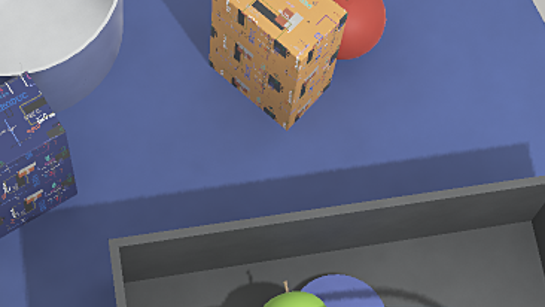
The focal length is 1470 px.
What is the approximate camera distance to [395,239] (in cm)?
136.9

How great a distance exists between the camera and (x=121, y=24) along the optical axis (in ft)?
4.578

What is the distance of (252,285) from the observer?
1.355 metres

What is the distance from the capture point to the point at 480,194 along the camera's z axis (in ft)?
4.189

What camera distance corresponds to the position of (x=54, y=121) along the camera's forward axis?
4.019 ft

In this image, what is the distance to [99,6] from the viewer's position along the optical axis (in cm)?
143.8
